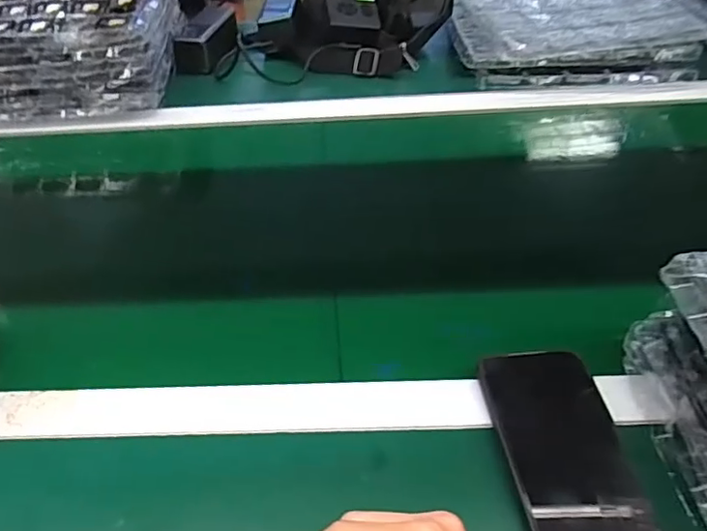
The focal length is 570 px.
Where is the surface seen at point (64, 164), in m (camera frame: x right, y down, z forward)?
(-0.417, -0.144, 0.782)

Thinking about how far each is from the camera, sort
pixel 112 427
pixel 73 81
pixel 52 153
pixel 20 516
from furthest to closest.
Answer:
1. pixel 52 153
2. pixel 73 81
3. pixel 112 427
4. pixel 20 516

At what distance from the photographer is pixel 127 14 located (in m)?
0.70

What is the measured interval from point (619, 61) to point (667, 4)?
13.8cm

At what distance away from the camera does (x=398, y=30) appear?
3.046 ft

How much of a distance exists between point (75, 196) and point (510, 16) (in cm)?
65.7

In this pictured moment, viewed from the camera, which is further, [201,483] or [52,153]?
[52,153]

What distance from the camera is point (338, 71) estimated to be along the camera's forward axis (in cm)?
81.8

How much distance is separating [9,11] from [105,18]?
0.14m

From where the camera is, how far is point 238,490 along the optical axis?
36.7 cm

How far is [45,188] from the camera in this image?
0.79 metres

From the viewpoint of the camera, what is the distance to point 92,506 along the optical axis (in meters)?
0.35

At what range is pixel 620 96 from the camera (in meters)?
0.81

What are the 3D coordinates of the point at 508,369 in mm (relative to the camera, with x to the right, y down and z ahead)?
(110, 78, 427)

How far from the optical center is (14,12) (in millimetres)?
703

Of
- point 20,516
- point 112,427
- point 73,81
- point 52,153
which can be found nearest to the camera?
point 20,516

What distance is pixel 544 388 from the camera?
433 millimetres

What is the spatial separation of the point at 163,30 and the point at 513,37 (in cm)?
45.4

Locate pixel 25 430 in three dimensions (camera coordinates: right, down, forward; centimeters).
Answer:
(-24.4, 12.3, 38.7)

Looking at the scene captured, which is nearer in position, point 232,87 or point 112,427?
point 112,427

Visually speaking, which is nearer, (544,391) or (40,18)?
(544,391)

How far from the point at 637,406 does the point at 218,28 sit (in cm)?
73.4

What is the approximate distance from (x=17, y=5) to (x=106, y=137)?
19.7 centimetres
